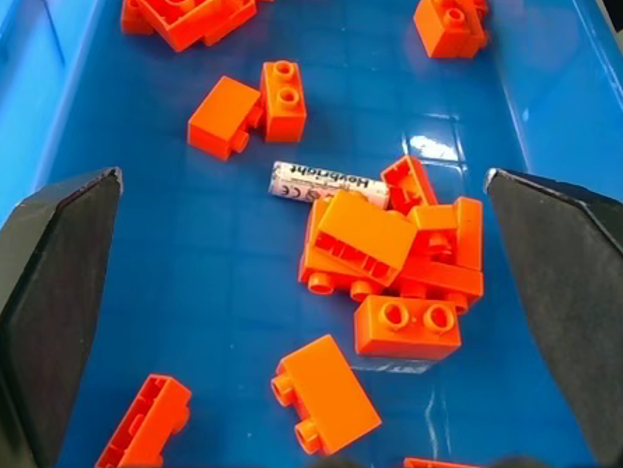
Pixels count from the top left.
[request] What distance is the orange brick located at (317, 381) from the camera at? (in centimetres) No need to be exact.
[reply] It's roughly 17 centimetres from the lens.
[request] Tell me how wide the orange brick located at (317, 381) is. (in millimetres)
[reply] Best guess: 20 millimetres.
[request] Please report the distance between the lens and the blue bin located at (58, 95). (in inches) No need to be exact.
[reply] 9 inches.
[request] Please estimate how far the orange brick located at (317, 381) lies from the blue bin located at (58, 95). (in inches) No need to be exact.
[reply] Around 6 inches, point to point.
